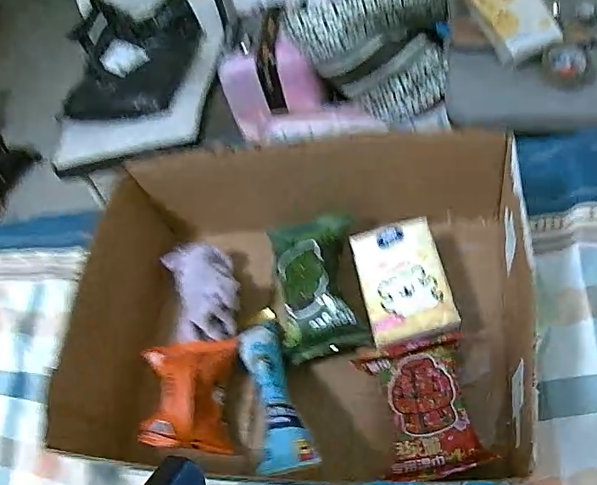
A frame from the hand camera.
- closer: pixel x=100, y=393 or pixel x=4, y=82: Pixel x=100, y=393.
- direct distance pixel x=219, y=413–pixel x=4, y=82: 119 in.
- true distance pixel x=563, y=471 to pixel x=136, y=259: 16 in.
